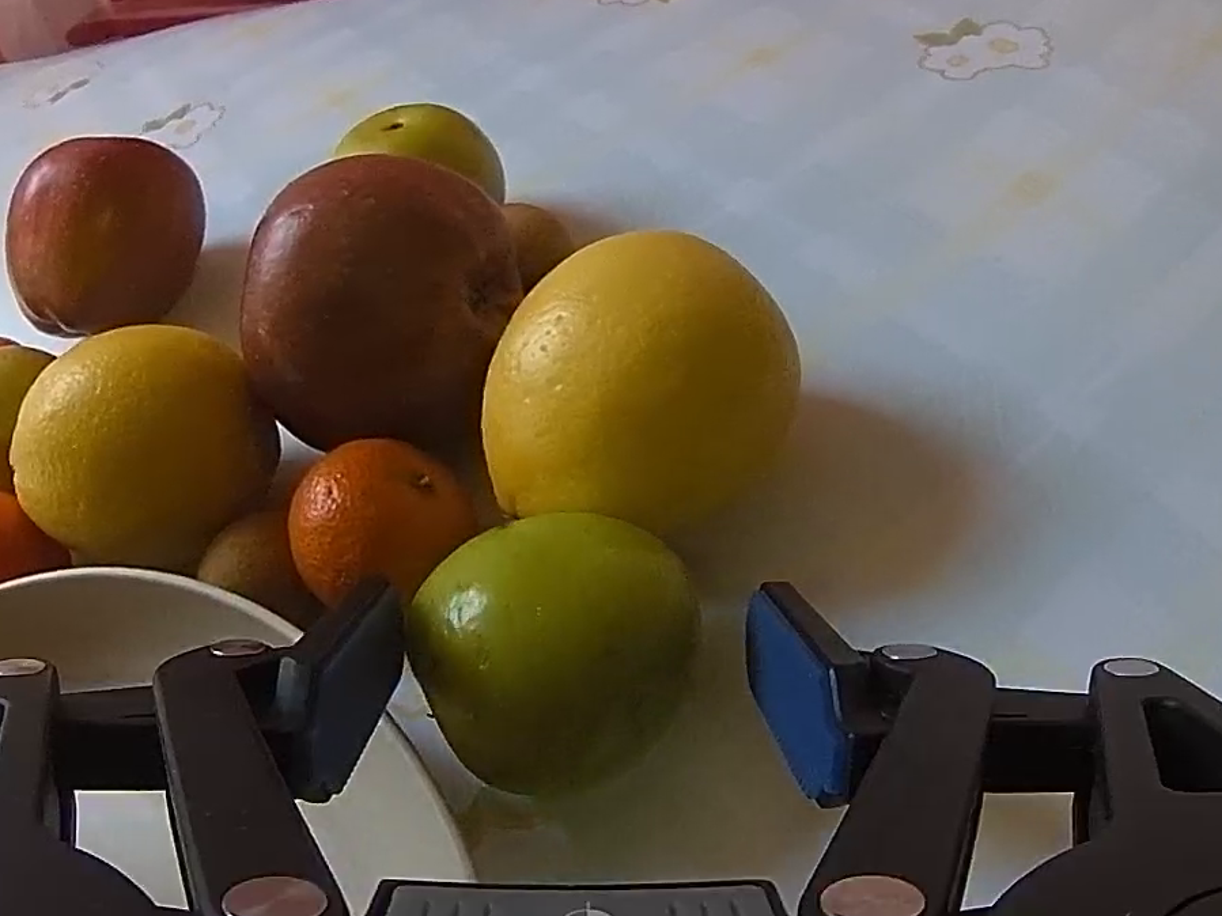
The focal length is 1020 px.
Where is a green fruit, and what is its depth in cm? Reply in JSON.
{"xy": [551, 640], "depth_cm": 12.9}
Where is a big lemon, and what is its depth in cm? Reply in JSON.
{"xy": [640, 377], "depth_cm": 17.1}
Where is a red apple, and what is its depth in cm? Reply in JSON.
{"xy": [385, 291], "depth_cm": 19.8}
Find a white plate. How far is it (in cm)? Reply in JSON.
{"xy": [105, 628], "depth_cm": 19.1}
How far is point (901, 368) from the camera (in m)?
0.217
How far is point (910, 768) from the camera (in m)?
0.074
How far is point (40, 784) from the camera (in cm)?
6.6
